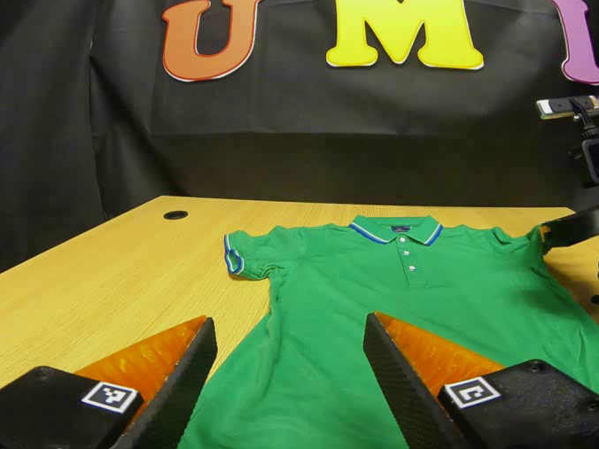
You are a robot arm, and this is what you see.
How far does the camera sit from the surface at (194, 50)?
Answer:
52.1 centimetres
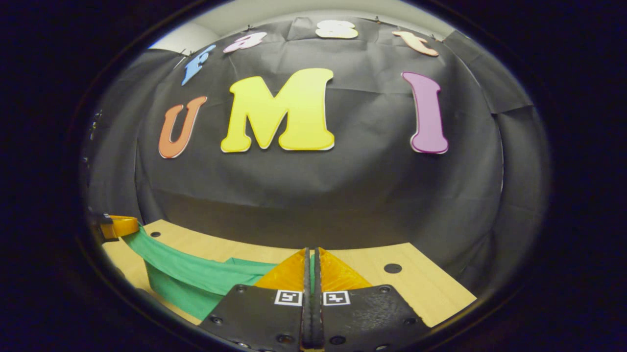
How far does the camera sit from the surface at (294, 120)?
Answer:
40.8 centimetres
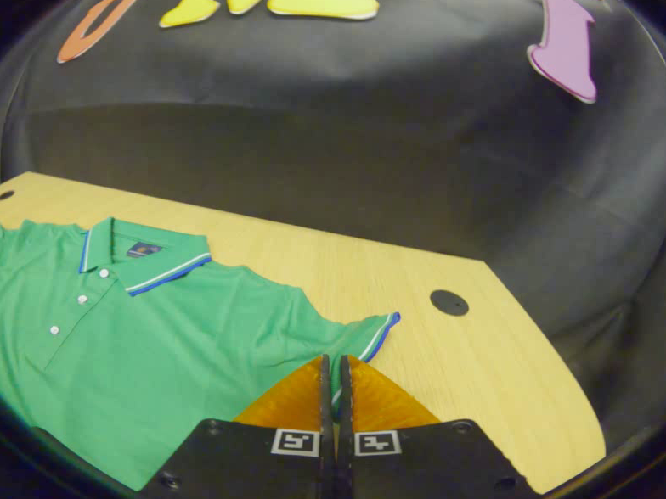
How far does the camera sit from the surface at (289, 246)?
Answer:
36.4 centimetres
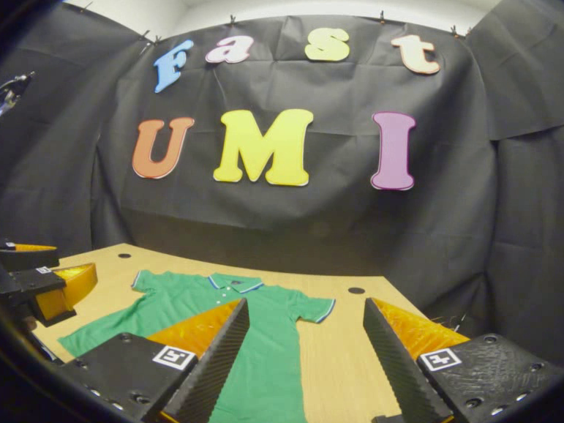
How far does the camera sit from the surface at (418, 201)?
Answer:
70.6 centimetres
